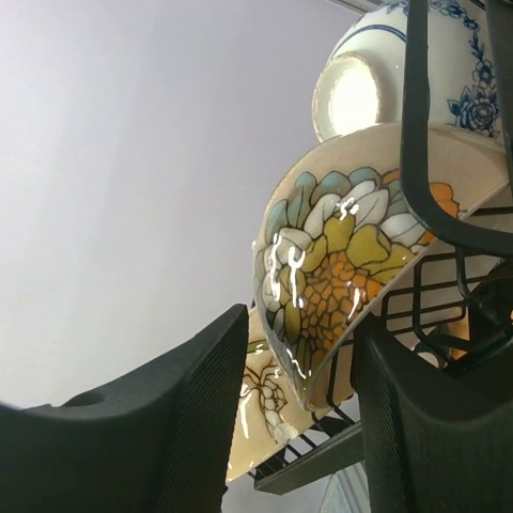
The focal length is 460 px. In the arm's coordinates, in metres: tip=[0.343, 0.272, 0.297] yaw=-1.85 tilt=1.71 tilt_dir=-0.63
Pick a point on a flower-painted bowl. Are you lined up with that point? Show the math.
Flower-painted bowl: pixel (358, 88)
Spot straight below the gripper: (300, 314)
Error right in the picture ≈ 0.060 m
Error up in the picture ≈ 0.103 m
Picture right, in the arm's axes = (cos(yaw), sin(yaw)) = (cos(-1.85), sin(-1.85)) = (-0.276, -0.961)
Picture up, in the arm's axes = (-sin(yaw), cos(yaw)) = (0.961, -0.276)
Move = error right · picture right + error up · picture up = 0.060 · (-0.276, -0.961) + 0.103 · (0.961, -0.276) = (0.082, -0.086) m
Target = tip + move = (0.343, 0.272) + (0.082, -0.086) = (0.425, 0.186) m
Length of the move = √(0.082² + (-0.086)²) = 0.119 m
Lined up (within 0.02 m)? 0.119 ≥ 0.02, so no
